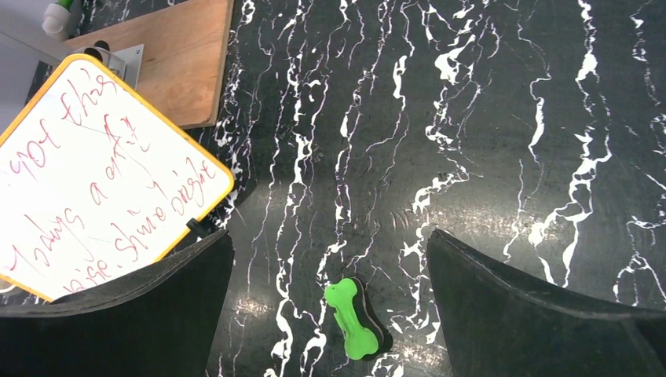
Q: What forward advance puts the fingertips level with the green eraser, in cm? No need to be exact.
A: Approx. 6 cm.
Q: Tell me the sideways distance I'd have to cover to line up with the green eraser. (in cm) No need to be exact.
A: Roughly 2 cm to the right for the green eraser.
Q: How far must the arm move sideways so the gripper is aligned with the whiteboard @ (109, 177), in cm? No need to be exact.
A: Looks like 25 cm to the left.
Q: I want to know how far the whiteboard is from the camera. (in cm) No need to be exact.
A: Roughly 39 cm.
